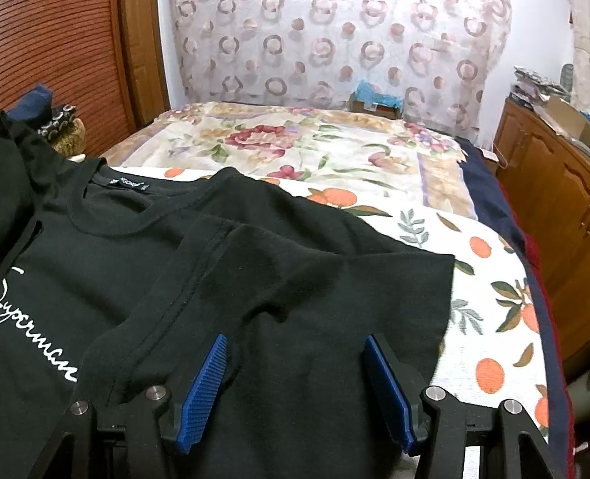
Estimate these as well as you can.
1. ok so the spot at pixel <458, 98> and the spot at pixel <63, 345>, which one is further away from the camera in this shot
the spot at pixel <458, 98>
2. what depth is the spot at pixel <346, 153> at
32.7 in
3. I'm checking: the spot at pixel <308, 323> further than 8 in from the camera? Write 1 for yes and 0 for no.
0
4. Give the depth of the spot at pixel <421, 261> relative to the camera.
5.7 in
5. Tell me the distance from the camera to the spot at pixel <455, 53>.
47.7 in
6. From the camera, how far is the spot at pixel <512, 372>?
4.2 in
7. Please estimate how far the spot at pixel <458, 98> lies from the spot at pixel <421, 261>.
70.5 in
